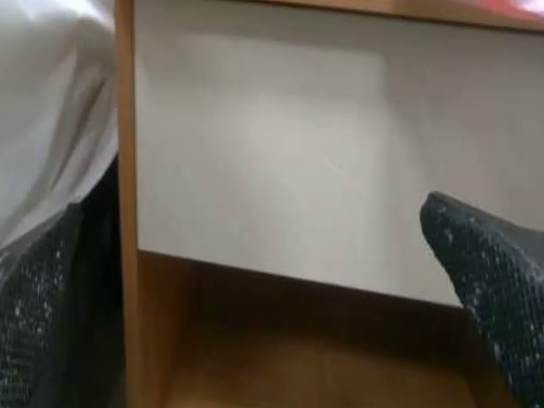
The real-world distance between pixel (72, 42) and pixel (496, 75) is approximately 305 millimeters.
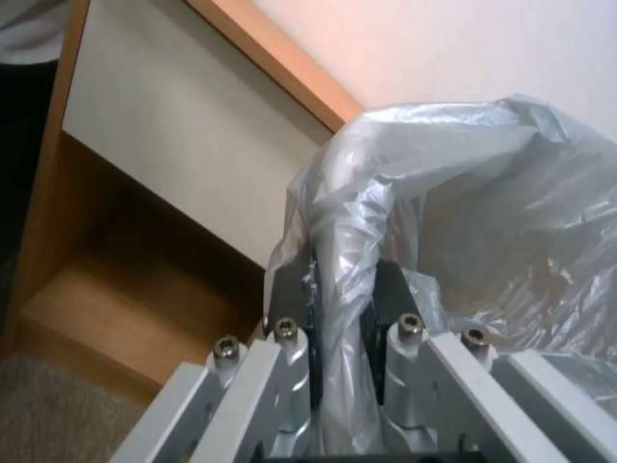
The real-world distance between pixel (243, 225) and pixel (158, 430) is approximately 300 millimeters.
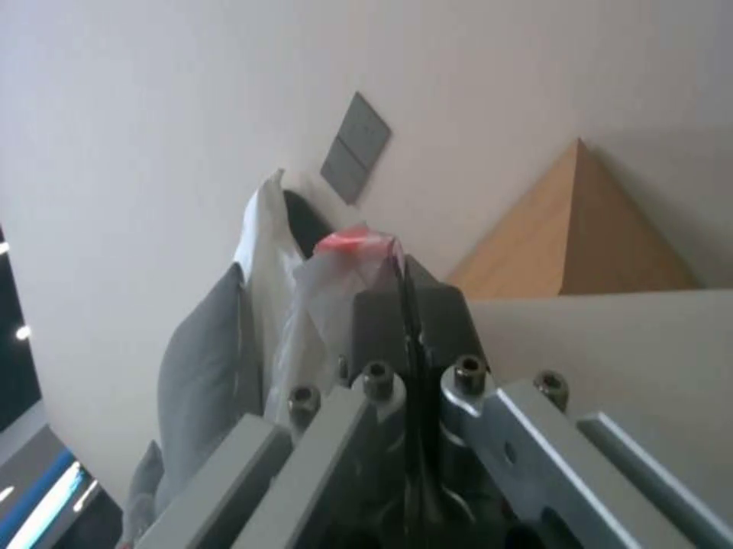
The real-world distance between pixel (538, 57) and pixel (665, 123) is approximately 185 millimeters.
